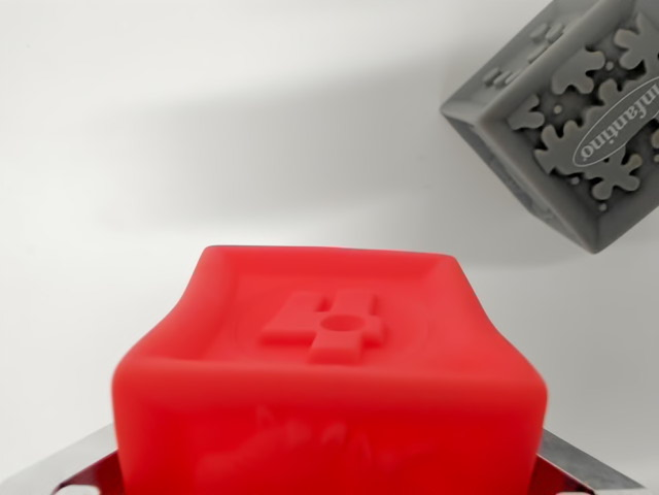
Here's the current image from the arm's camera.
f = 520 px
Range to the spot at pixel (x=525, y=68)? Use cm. About 13.9cm
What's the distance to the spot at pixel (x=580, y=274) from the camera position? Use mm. About 203mm
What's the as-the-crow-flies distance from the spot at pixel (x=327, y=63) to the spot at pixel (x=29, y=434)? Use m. About 0.205m
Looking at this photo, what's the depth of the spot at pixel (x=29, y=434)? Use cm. About 22.2cm
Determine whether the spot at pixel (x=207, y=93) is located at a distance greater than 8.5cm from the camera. Yes
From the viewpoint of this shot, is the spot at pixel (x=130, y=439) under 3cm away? No
